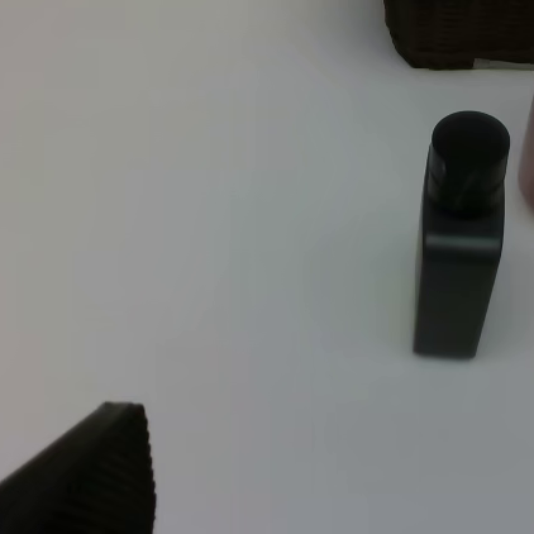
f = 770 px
The camera is separated from the pump bottle at (459, 244) by 31 cm.
Measured against the claw, the pump bottle at (459, 244) lies right.
